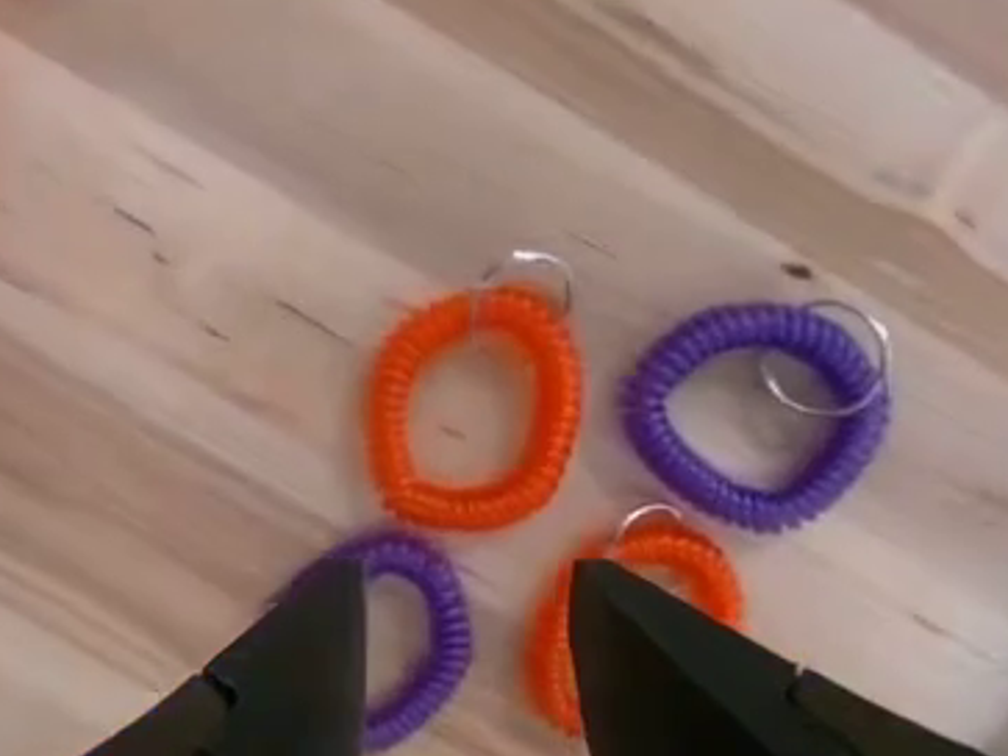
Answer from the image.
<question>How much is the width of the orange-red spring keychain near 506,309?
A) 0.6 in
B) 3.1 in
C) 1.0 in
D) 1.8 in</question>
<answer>D)</answer>
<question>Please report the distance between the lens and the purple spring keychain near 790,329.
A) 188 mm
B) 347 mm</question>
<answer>A)</answer>
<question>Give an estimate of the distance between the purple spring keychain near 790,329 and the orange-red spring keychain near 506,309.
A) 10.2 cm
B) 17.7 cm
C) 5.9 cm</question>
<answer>C)</answer>
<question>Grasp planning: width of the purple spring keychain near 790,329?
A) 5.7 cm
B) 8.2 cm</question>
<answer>A)</answer>
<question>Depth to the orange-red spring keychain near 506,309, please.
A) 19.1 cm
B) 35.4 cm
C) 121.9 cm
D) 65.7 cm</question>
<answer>A)</answer>
